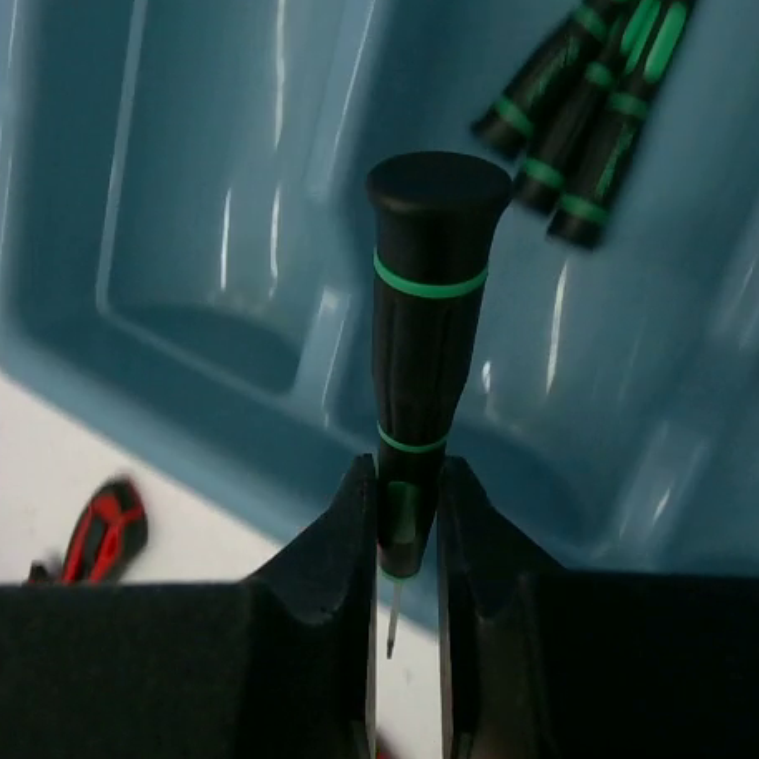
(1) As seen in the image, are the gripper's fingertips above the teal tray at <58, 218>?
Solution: No.
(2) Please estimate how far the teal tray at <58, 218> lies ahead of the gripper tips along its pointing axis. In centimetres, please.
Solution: Around 13.2 cm forward.
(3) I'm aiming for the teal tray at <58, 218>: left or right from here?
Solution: Should be left.
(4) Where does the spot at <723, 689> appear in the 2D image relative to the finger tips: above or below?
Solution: The spot at <723, 689> appears below the finger tips in the 2D image.
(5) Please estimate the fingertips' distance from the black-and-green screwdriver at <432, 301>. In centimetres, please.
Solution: Something like 6.7 cm.
